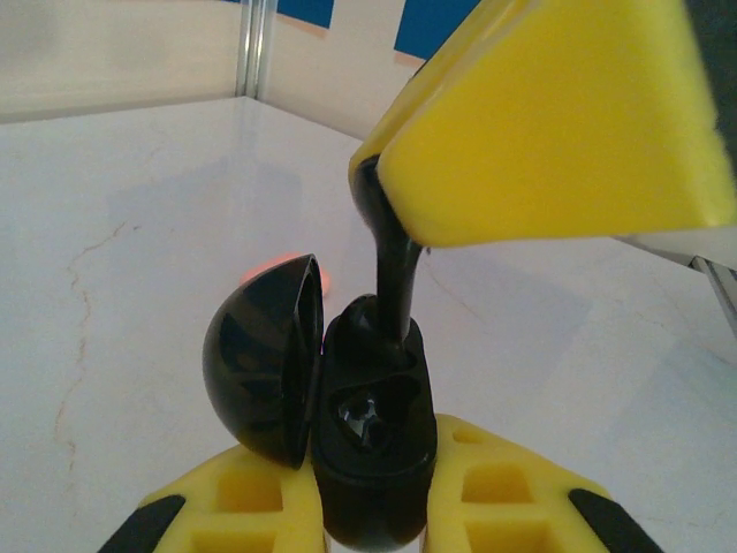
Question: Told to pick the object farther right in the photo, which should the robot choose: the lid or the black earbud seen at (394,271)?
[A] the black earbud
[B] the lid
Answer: A

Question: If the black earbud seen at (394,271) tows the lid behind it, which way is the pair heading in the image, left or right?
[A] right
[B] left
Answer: A

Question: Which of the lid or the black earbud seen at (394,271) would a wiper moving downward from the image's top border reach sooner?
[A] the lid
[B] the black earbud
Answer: B

